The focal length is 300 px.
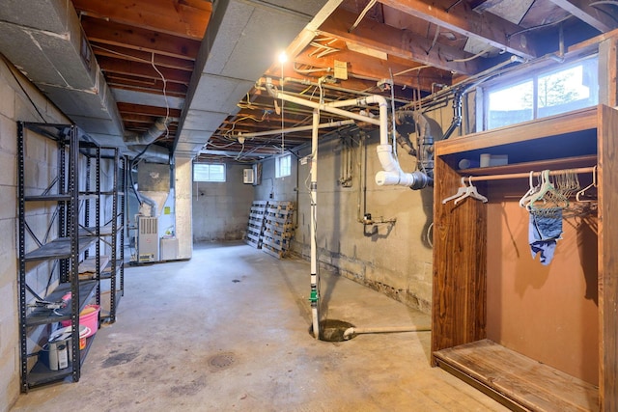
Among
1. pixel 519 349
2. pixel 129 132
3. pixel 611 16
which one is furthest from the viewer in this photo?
pixel 129 132

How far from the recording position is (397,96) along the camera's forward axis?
328cm

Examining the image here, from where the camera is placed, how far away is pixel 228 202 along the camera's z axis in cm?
870

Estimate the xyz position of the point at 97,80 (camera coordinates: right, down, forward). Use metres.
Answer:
(-1.58, -0.94, 2.24)

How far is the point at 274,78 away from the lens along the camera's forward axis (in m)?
2.74

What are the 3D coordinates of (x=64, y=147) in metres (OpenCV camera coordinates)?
(-2.29, -0.55, 2.80)

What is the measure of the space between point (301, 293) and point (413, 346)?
66.7 inches

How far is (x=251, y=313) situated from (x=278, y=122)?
272 centimetres

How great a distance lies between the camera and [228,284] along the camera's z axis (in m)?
4.35

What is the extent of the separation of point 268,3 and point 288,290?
3.41m

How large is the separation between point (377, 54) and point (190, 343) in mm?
2928

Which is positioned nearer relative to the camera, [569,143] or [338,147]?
[569,143]

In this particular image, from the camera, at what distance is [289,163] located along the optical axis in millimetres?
6895

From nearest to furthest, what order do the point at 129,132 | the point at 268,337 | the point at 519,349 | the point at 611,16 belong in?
the point at 611,16, the point at 519,349, the point at 268,337, the point at 129,132

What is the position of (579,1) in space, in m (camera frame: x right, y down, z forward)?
(1.51, -1.14, 1.67)

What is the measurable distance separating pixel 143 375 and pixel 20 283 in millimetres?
991

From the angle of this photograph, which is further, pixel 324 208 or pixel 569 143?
pixel 324 208

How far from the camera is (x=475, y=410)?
5.79ft

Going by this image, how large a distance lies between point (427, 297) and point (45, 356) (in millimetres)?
3386

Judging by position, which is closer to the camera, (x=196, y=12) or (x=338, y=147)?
(x=196, y=12)

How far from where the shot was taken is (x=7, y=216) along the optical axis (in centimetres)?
181

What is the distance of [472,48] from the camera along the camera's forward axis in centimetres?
241

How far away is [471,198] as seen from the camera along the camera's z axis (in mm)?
2330
